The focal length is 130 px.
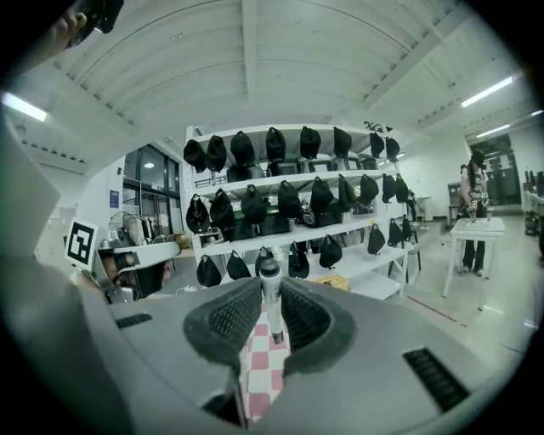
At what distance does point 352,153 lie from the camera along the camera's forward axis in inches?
41.22

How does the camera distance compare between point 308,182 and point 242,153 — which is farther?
point 308,182

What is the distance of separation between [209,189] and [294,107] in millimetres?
1843

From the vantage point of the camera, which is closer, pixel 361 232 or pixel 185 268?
pixel 361 232

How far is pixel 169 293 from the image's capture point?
4.697 ft

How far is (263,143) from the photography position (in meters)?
1.030

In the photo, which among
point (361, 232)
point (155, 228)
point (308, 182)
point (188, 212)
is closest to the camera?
point (188, 212)

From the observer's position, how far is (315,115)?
5.980 feet

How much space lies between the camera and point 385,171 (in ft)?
3.071

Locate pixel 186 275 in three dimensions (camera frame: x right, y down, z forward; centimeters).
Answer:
(-163.6, 117.3, 211.0)

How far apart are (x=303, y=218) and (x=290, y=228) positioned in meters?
0.227

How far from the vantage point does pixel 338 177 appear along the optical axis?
88.7 centimetres

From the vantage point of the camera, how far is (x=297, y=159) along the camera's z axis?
1.049 m

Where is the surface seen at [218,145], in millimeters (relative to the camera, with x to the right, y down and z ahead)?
(-358, -476, 777)

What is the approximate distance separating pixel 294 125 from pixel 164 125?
75.22 inches

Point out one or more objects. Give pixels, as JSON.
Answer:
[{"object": "grey pen", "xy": [269, 299]}]

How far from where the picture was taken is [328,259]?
0.816 m

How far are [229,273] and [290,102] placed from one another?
2.225 meters
